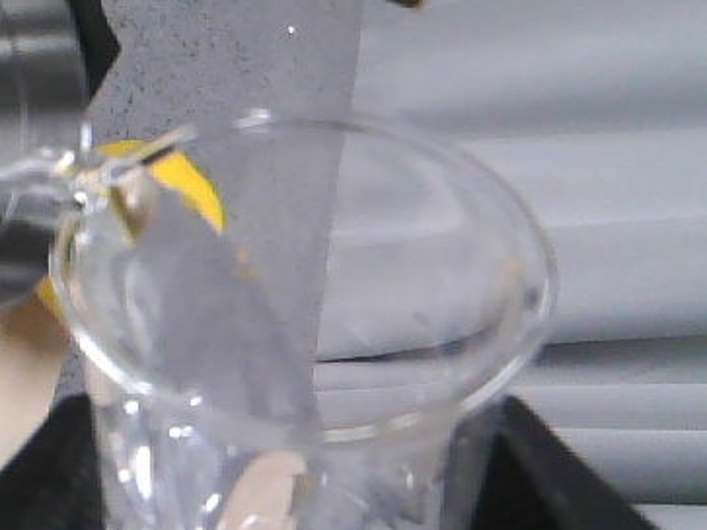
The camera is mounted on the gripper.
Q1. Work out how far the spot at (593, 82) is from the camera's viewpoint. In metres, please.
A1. 0.750

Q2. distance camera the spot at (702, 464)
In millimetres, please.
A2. 586

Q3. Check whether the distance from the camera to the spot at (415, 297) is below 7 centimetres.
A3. No.

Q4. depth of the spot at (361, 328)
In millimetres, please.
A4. 130

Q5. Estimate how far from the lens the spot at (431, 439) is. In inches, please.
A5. 3.8

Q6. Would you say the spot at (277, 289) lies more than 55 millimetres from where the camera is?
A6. Yes.

